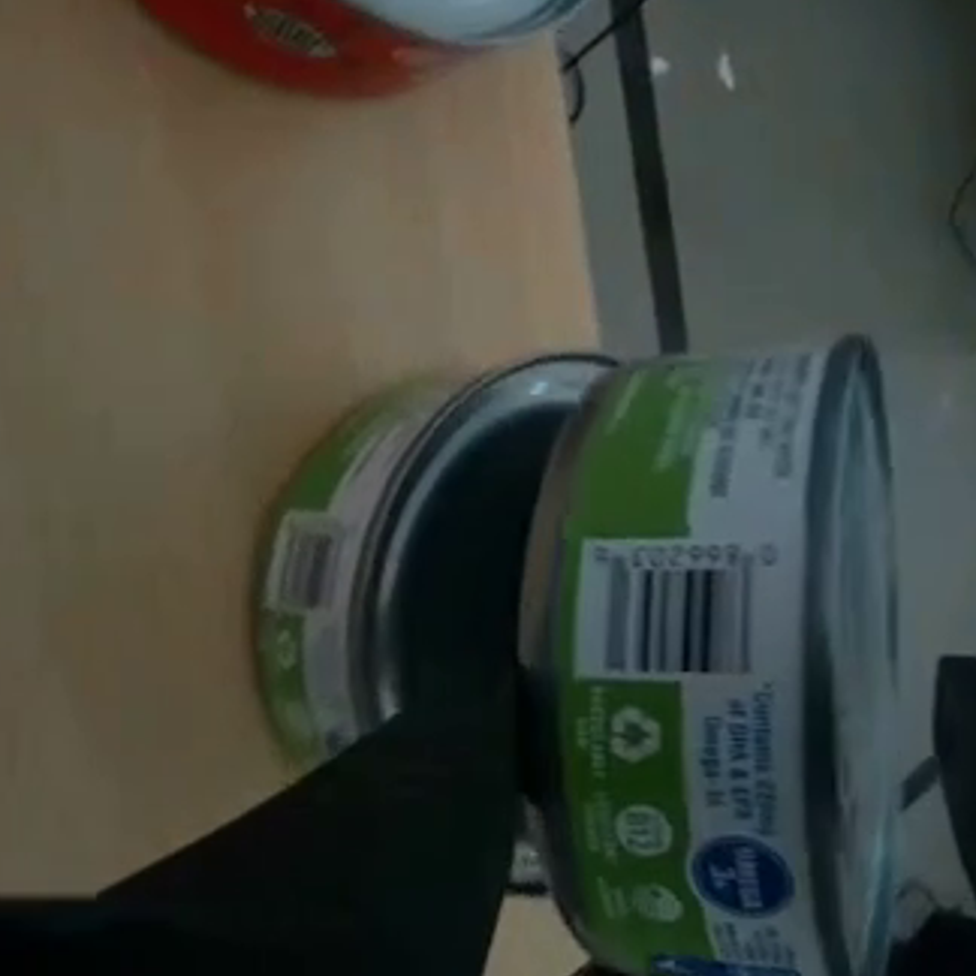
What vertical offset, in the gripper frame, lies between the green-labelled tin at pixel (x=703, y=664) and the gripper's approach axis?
up: 9 mm
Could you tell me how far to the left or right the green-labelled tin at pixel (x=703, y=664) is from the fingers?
left: 4 mm
